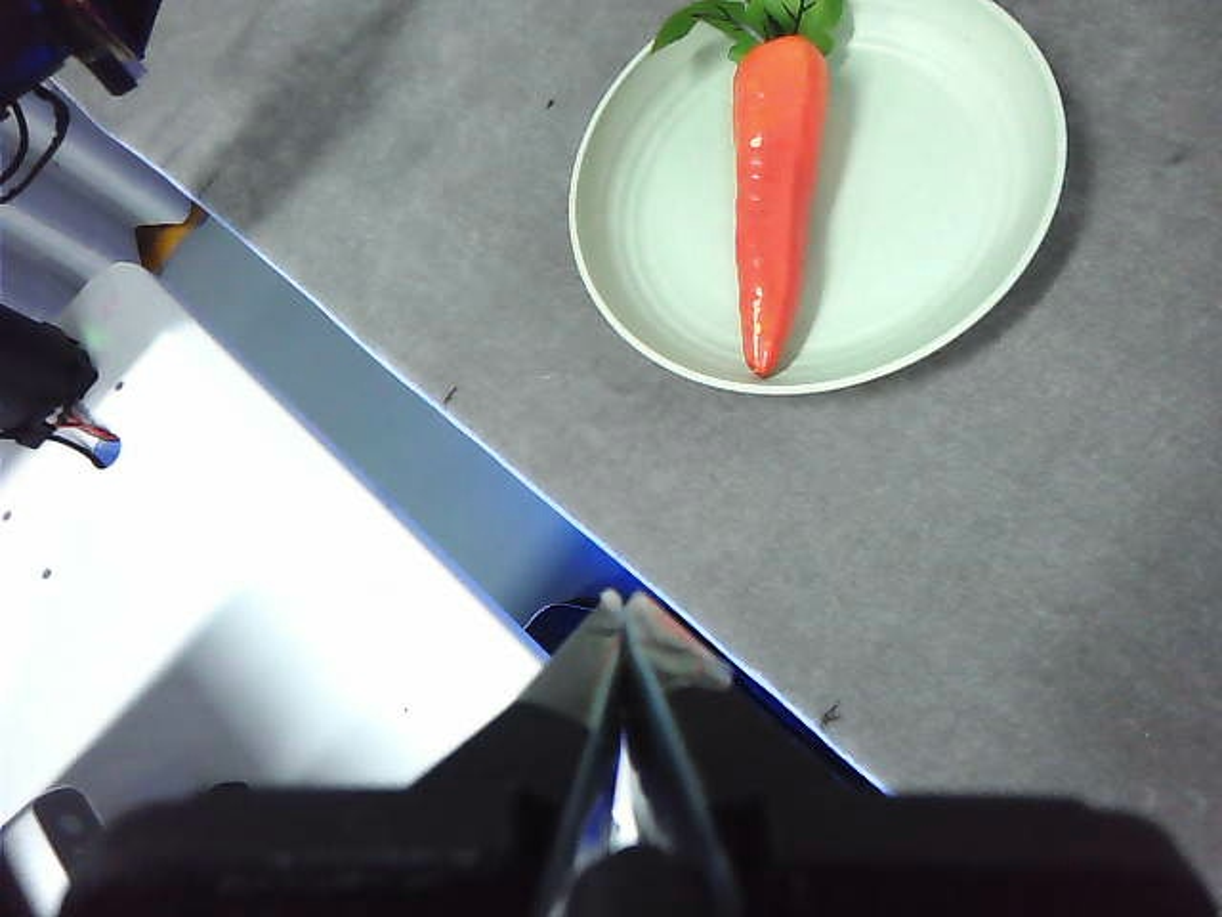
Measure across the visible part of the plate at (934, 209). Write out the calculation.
Actual size ≈ 19.6 cm
Opposite edges: (571, 243), (1065, 156)
Apparent size = √((1065 − 571)² + (243 − 156)²) = 502 px
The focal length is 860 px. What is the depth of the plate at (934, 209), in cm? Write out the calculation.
Distance = focal length × actual size ÷ apparent size = 860 × 19.6 ÷ 502 = 33.6 cm
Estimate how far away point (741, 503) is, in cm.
34.5
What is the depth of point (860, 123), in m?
0.374
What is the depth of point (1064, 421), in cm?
31.5
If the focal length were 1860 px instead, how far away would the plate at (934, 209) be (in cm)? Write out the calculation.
Distance = focal length × actual size ÷ apparent size = 1860 × 19.6 ÷ 502 = 72.6 cm
